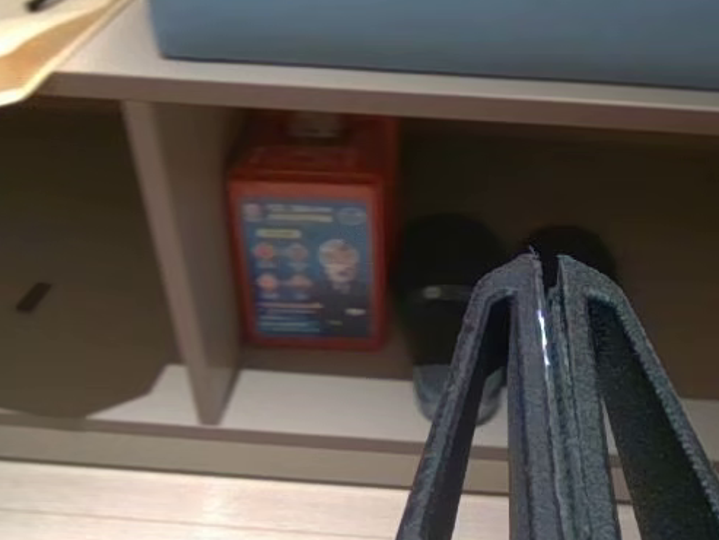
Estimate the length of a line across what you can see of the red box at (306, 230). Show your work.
Physical size ≈ 14.1 cm
Endpoints: (233, 227), (393, 234)
Size in pixels = √((393 - 233)² + (234 - 227)²) = 160 px
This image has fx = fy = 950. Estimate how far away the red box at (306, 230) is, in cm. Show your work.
Depth = focal length · physical size / size in pixels = 950 · 14.1 / 160 = 83.7 cm
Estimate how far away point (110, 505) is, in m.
0.88
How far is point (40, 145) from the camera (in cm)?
113.9
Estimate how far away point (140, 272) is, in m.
1.00
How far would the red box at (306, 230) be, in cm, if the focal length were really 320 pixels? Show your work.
Depth = focal length · physical size / size in pixels = 320 · 14.1 / 160 = 28.2 cm
